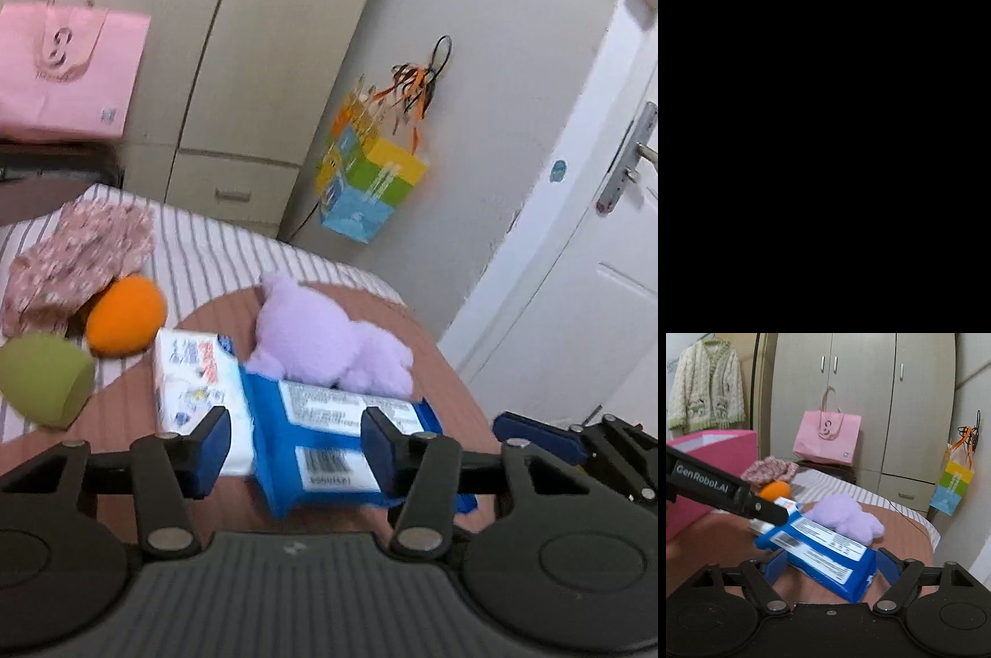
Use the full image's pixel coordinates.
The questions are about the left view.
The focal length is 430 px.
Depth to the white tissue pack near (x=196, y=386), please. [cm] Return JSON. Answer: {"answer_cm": 19.2}
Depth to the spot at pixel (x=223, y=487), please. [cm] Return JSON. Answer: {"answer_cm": 18.0}
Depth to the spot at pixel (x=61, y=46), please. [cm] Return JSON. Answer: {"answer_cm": 52.2}
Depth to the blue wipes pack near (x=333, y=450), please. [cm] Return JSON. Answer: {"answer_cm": 19.5}
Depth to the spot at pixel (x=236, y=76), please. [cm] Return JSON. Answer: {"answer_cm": 82.2}
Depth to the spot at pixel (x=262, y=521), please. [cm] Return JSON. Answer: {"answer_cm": 17.4}
